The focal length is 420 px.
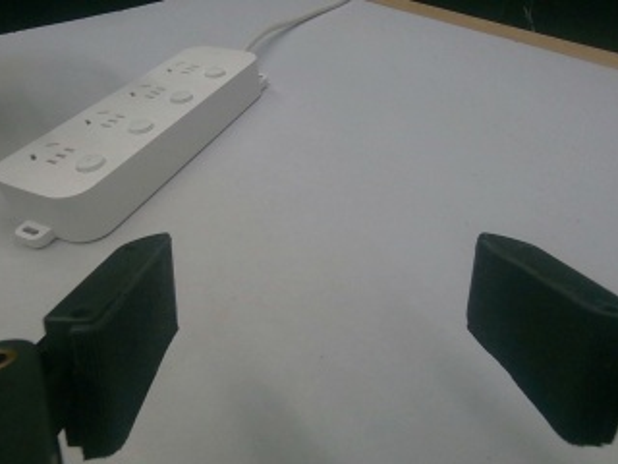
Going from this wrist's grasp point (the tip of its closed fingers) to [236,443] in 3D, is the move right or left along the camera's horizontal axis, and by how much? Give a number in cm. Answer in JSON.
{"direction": "left", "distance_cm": 2.6}

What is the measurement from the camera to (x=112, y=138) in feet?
0.776

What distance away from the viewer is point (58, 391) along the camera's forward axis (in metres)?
0.061

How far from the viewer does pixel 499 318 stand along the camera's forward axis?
9.1 cm

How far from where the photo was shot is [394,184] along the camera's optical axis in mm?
255

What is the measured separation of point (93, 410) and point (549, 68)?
43.6cm

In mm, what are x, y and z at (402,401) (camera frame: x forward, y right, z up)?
(159, 34, -63)

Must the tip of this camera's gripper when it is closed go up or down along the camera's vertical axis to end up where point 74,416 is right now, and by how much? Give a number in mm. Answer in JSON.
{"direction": "down", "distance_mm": 23}

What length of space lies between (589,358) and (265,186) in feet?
0.660

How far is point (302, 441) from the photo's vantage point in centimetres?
14.7

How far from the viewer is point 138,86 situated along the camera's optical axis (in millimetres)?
289

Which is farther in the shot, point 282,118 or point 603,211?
point 282,118

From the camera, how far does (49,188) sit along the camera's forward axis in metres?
0.201

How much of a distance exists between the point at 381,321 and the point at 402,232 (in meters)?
0.059

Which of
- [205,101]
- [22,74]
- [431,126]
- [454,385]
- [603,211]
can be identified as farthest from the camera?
[22,74]

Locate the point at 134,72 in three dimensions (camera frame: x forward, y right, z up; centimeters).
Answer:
(37.5, -16.2, 14.7)

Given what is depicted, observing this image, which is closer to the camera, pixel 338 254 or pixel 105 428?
pixel 105 428

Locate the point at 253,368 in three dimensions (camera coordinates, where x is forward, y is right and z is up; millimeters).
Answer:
(166, -22, -54)

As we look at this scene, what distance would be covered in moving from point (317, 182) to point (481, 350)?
0.130 metres

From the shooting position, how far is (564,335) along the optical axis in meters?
0.075

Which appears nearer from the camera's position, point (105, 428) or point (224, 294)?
point (105, 428)

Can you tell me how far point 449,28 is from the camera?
0.469m

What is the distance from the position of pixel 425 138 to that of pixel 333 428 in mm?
209

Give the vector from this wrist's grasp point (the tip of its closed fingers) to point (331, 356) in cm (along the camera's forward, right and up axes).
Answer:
(5.8, 0.8, -4.4)

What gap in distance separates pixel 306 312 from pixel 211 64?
0.218m

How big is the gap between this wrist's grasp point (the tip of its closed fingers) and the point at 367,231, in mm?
117

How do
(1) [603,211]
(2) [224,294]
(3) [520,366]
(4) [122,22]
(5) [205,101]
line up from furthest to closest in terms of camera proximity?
(4) [122,22] → (5) [205,101] → (1) [603,211] → (2) [224,294] → (3) [520,366]
